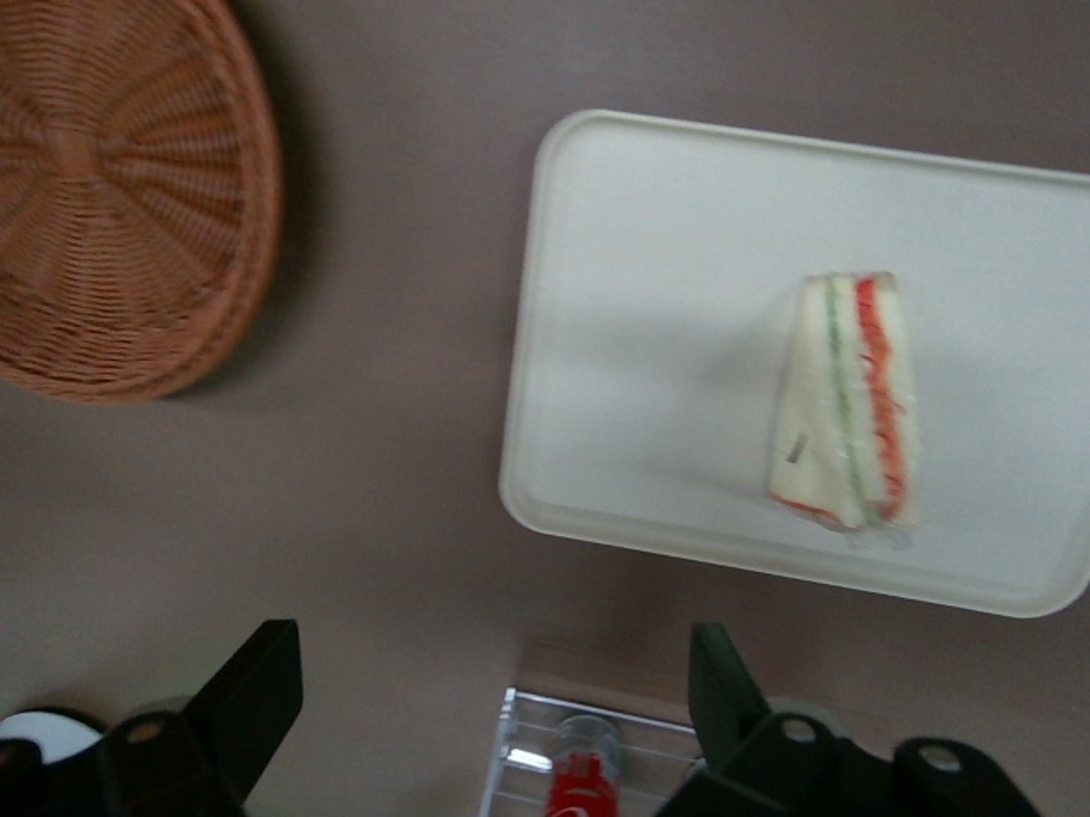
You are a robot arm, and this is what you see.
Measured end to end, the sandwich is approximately 0.162 metres.
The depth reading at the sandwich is 0.396 metres.
